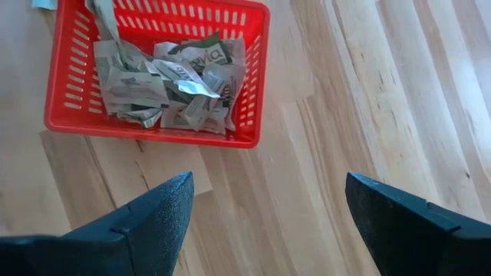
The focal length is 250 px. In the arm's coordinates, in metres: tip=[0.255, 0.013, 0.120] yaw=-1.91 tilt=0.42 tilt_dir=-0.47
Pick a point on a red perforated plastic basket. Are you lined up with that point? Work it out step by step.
Red perforated plastic basket: at (154, 20)
Spot straight below the gripper: (252, 165)
Offset right in the picture ≈ -0.088 m
Offset up in the picture ≈ 0.126 m
Picture right, in the arm's axes = (cos(yaw), sin(yaw)) = (cos(-1.91), sin(-1.91)) = (-0.333, -0.943)
Picture up, in the arm's axes = (-sin(yaw), cos(yaw)) = (0.943, -0.333)
Move = offset right × picture right + offset up × picture up = -0.088 × (-0.333, -0.943) + 0.126 × (0.943, -0.333) = (0.148, 0.041) m
Target = tip + move = (0.255, 0.013) + (0.148, 0.041) = (0.403, 0.054) m
Length of the move = √(0.148² + 0.041²) = 0.154 m
Lined up (within 0.02 m)? 0.154 ≥ 0.02, so no
